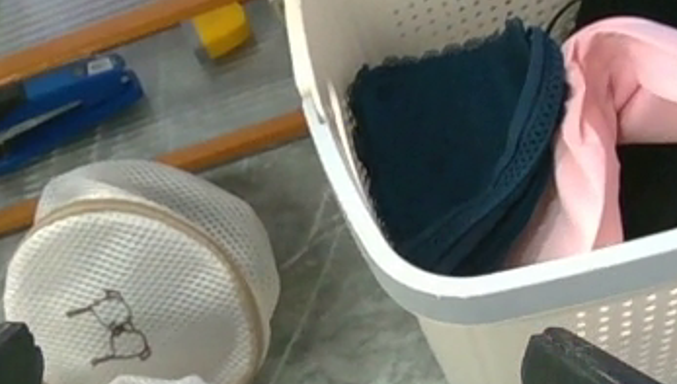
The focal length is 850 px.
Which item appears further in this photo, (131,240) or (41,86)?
(41,86)

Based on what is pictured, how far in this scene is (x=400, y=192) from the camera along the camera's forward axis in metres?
0.494

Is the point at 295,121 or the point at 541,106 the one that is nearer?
the point at 541,106

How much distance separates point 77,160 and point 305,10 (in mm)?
329

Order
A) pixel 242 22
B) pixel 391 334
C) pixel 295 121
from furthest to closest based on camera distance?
pixel 242 22
pixel 295 121
pixel 391 334

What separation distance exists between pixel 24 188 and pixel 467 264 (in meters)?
0.419

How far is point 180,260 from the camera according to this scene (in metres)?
0.483

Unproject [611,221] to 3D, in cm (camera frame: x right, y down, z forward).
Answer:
(13.5, 1.5, 42.3)

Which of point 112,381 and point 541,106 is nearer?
point 541,106

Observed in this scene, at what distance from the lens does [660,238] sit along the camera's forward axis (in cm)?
32.7

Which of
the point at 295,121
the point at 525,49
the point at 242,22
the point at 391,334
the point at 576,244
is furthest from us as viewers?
the point at 242,22

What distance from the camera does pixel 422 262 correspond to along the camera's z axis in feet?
1.512

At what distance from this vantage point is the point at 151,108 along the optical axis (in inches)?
28.51

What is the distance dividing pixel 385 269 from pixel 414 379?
0.661 ft

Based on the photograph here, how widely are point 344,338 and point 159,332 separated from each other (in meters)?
0.124

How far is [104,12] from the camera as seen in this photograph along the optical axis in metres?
0.571

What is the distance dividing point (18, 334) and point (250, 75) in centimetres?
59.3

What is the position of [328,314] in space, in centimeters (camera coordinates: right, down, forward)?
(-0.7, 8.3, 56.8)

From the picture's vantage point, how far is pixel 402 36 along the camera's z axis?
552 mm

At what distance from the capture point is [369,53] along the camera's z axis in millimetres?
544

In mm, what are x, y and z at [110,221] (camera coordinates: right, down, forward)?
(-130, 17, 475)

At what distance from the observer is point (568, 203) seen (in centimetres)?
43.5

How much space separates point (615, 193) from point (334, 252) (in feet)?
0.721
